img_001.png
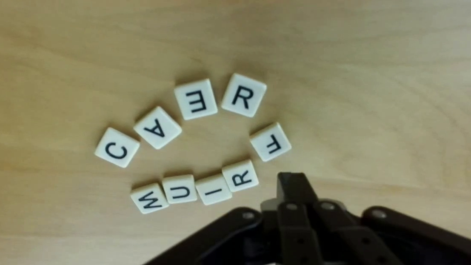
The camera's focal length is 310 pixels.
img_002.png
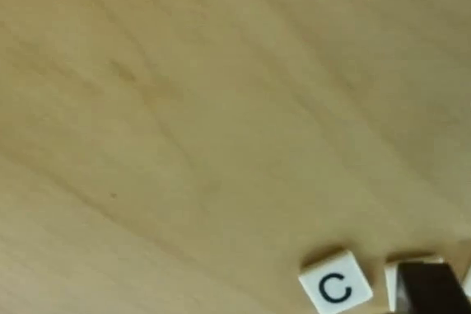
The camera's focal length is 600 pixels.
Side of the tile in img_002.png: right.
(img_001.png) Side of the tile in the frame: left.
